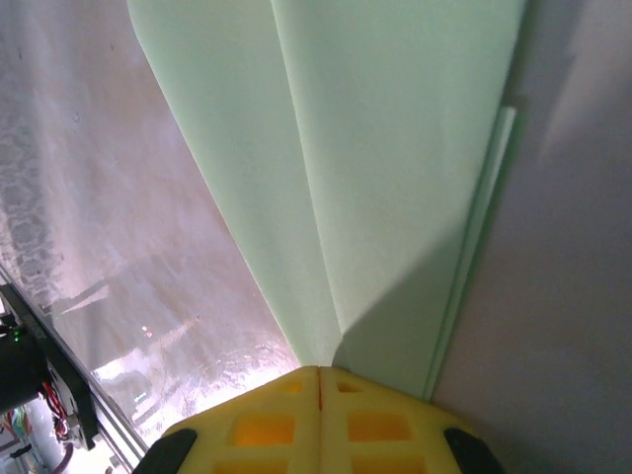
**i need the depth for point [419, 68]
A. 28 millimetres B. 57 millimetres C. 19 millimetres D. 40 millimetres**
B

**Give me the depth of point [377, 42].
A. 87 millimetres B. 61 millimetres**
B

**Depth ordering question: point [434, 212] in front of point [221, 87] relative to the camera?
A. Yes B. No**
A

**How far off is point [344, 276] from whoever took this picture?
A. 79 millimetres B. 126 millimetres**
A

